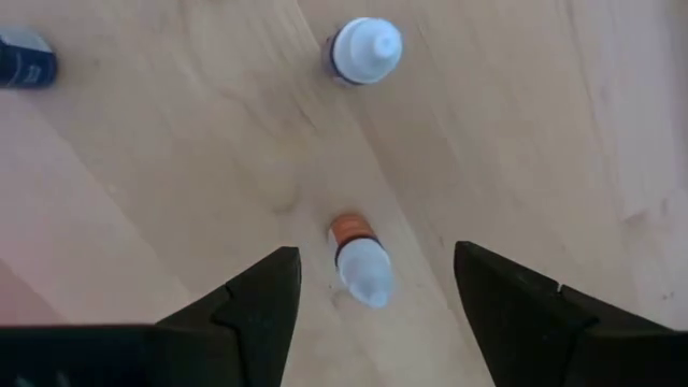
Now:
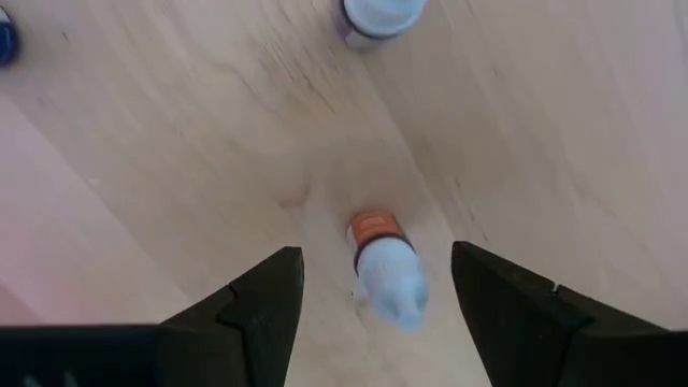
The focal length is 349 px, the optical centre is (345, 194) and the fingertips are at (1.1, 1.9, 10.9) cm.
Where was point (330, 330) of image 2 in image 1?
[310, 319]
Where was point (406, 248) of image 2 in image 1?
[377, 247]
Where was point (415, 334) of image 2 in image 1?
[383, 321]
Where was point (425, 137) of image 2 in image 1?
[393, 157]
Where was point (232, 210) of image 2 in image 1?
[230, 214]
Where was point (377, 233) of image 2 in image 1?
[354, 235]
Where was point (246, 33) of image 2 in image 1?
[250, 69]
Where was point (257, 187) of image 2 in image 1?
[253, 195]
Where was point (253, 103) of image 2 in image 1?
[253, 125]
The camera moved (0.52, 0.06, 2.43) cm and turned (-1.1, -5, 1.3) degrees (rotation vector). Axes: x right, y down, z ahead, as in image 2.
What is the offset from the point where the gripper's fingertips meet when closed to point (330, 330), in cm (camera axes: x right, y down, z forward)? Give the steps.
Match in image 1: (310, 319)
Lens distortion: small
Corrected for the turn = (310, 319) rotated by (1.1, 5, -1.3) degrees = (343, 311)
Parallax in y = 311 - 330 = -19 px
Pixels from centre = 311 - 194 = 117 px
Depth = (focal length * move down - pixels from centre * move ahead) / parallax = (349 * 0.06 - 117 * 2.43) / (-19) = (20.94 - 284.31) / (-19) = -263.37 / (-19) = 13.9 cm
Right of the camera = (x - centre x) * depth / focal length = (330 - 345) * 13.9 / 349 = -0.6 cm
Down from the camera = (y - centre y) * depth / focal length = (330 - 194) * 13.9 / 349 = 5.4 cm
Offset = (right, down, depth) - fingertips = (-0.6, 5.4, 13.9) - (1.1, 1.9, 10.9) = (-1.7, 3.5, 3.0) cm
Between the fingers? no
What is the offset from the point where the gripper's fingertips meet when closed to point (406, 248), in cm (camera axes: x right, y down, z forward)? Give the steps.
Match in image 1: (377, 247)
Lens distortion: small
Corrected for the turn = (377, 247) rotated by (1.1, 5, -1.3) degrees = (409, 240)
Parallax in y = 240 - 248 = -8 px, too small to triangulate
Depth by eye ~ 9.6 cm
Right of the camera = (x - centre x) * depth / focal length = (406 - 345) * 9.6 / 349 = 1.7 cm
Down from the camera = (y - centre y) * depth / focal length = (248 - 194) * 9.6 / 349 = 1.5 cm
Offset = (right, down, depth) - fingertips = (1.7, 1.5, 9.6) - (1.1, 1.9, 10.9) = (0.6, -0.4, -1.3) cm
Between the fingers? yes
